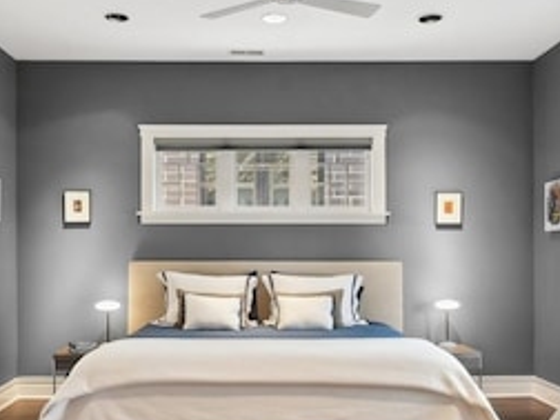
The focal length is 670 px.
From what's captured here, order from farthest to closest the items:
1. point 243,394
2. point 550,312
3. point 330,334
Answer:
point 550,312, point 330,334, point 243,394

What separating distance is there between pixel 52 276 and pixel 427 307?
9.83 ft

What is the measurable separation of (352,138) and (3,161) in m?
2.69

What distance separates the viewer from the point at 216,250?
17.5ft

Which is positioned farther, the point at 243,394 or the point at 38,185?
the point at 38,185

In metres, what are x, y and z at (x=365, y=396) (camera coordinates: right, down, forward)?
(0.39, 0.85, 2.98)

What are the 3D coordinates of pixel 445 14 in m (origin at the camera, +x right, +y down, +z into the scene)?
(1.05, -1.22, 4.47)

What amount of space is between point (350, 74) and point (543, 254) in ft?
6.78

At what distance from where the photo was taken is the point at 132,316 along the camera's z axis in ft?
17.1

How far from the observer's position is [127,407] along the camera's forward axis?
2943 mm

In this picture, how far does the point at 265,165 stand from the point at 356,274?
3.74 feet

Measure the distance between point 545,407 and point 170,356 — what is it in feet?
10.4

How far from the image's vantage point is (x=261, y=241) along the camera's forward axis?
5.34 meters

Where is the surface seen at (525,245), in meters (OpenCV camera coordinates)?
(1.96, 0.30, 5.44)

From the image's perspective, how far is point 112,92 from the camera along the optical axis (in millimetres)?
5409

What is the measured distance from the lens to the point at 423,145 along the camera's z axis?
5454 millimetres

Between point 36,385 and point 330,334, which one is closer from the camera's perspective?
point 330,334

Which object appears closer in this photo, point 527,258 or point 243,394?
point 243,394

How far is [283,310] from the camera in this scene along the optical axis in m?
4.54

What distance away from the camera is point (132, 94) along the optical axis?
17.8 feet

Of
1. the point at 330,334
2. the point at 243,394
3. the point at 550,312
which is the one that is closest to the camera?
the point at 243,394

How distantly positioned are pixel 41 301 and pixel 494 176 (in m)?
3.75

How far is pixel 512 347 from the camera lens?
535 cm
